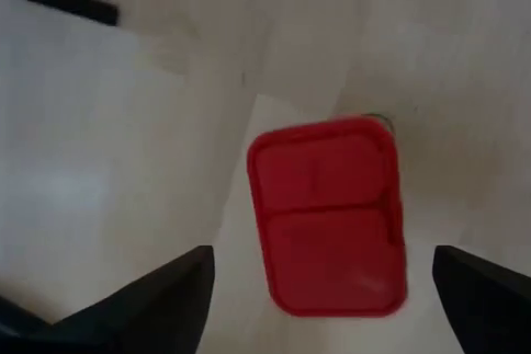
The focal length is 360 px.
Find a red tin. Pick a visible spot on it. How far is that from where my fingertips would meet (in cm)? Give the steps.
Where the fingertips would meet: at (326, 262), depth ≈ 11.0 cm
Red tin: at (329, 217), depth ≈ 11.4 cm
Ahead = object depth − fingertip depth = 11.4 − 11.0 = 0.4 cm
Right of the fingertips ≈ 0.2 cm
Down from the fingertips ≈ -1.3 cm
Distance = √(ahead² + right² + down²) = √(0.4² + 0.2² + (-1.3)²) = 1.4 cm
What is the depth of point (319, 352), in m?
0.228
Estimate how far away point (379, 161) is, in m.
0.106
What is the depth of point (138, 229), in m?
0.243
